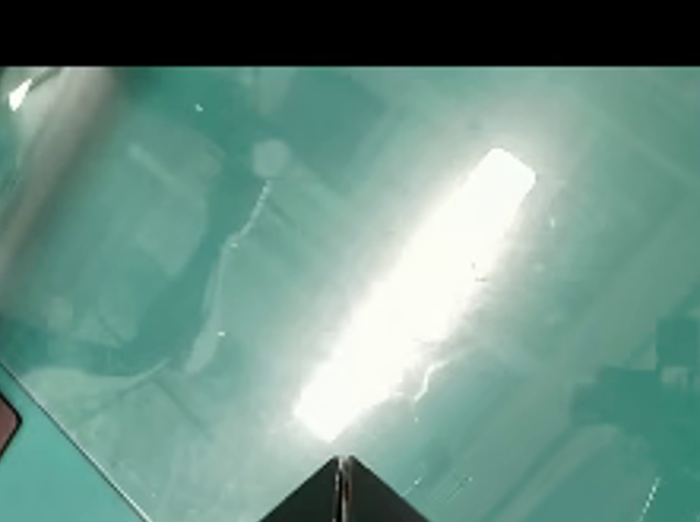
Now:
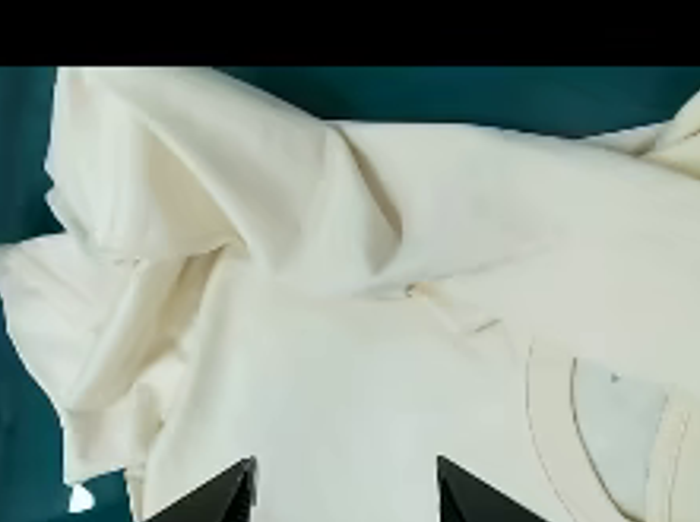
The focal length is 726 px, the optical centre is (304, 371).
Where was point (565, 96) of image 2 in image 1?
out of view
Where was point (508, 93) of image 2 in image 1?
out of view
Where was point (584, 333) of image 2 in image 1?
out of view
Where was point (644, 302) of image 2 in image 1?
out of view
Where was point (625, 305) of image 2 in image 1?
out of view
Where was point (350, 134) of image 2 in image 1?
out of view
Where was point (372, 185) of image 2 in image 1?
out of view
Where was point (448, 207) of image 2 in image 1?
out of view
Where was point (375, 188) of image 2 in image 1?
out of view
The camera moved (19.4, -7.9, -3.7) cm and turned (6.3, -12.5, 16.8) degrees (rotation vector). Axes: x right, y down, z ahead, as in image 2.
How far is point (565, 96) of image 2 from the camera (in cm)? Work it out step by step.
Same point in image 1: out of view, so can't triangulate
Depth by eye: about 32.8 cm
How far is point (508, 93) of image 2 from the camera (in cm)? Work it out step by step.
Same point in image 1: out of view, so can't triangulate
Depth by eye: about 34.2 cm
